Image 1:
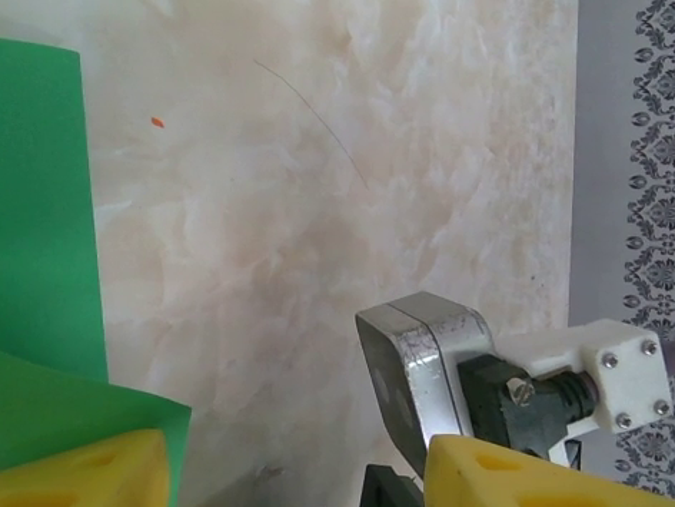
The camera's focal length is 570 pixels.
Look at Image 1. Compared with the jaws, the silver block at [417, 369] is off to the right.
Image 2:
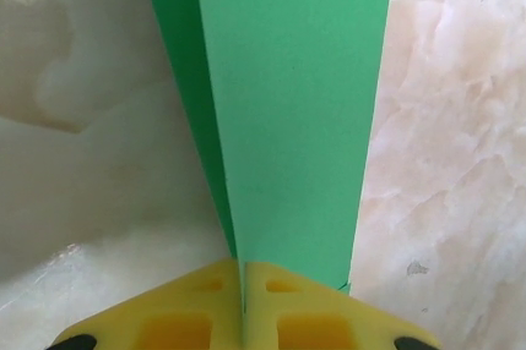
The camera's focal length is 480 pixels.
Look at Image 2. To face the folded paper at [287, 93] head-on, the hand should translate 0.4in right and 0.9in up.
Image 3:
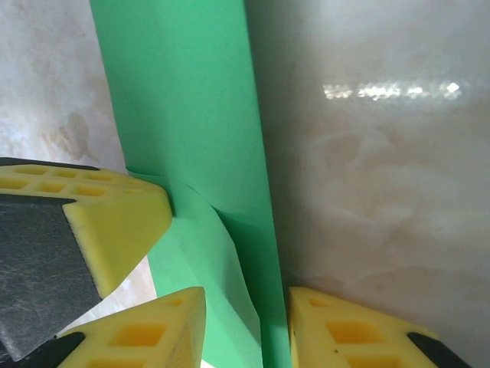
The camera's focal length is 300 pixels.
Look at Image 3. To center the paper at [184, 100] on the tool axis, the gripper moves 0.8in left and 2.2in up.
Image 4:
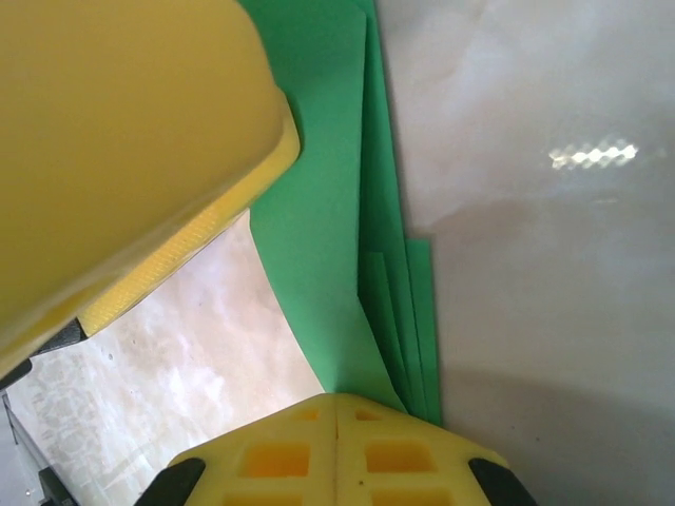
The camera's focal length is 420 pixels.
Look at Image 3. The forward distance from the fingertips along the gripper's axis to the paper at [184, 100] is 1.3in.
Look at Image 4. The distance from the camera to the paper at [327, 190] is 3.1in.
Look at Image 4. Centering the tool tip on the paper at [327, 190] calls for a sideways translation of 0.1in left.
